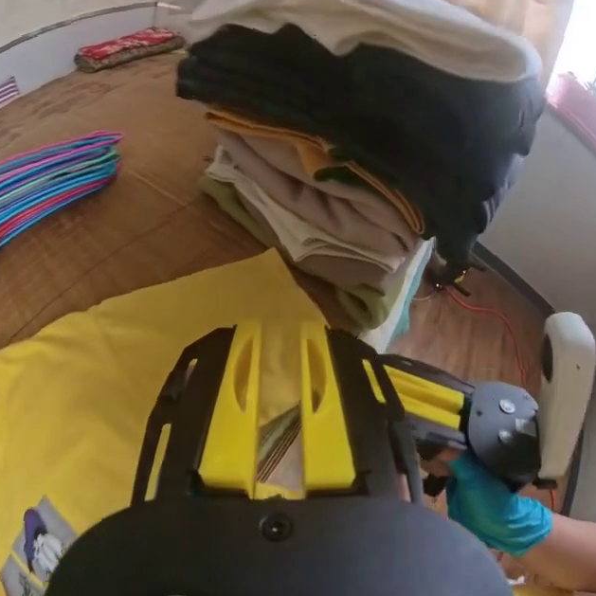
camera-to-pixel column 473, row 298 distance: 1.391 metres.
nearer item, pixel column 225, row 265 vs pixel column 288, row 457: Pixel column 288, row 457.
lens-to-pixel column 134, row 233 distance: 0.360 metres.
